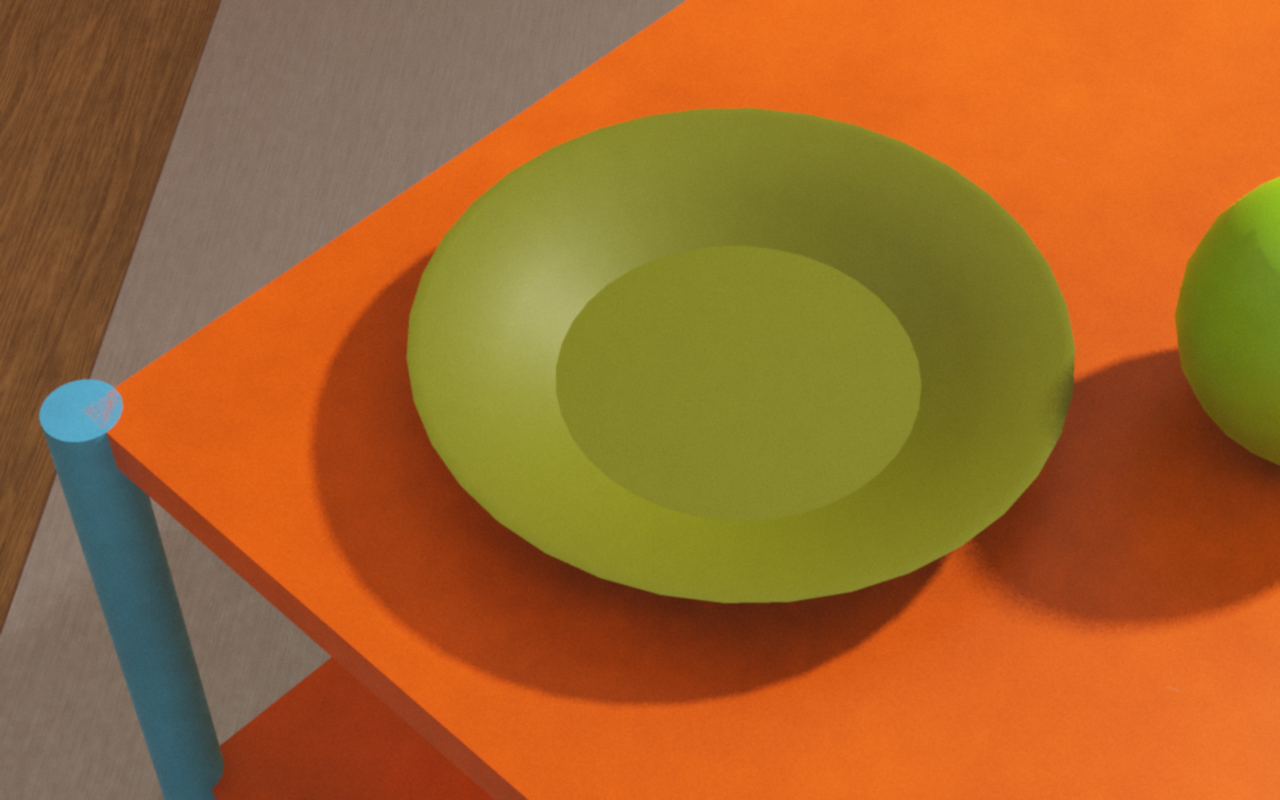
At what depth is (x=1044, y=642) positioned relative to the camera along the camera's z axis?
484mm

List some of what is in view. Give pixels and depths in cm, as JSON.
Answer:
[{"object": "plate", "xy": [741, 355], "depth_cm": 53.4}]

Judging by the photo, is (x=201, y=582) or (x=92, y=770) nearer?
(x=92, y=770)

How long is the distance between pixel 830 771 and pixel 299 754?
242 mm

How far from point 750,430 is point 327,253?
0.406ft

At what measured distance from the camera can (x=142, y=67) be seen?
2.137m

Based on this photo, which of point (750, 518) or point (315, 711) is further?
point (315, 711)

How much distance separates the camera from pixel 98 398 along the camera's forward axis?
0.532 meters

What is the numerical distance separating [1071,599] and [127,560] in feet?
0.779

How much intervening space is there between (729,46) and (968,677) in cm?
21.6

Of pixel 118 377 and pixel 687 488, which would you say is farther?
pixel 118 377

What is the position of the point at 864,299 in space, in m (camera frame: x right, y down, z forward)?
(0.056, -0.025, 0.546)

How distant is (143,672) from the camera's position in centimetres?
59.7

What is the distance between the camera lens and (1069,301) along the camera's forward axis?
0.551 metres

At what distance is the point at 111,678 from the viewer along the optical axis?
691 mm

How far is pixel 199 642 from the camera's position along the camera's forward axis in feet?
2.296

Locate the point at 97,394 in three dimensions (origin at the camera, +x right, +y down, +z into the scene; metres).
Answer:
(-0.132, -0.001, 0.532)

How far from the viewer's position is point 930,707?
473 millimetres
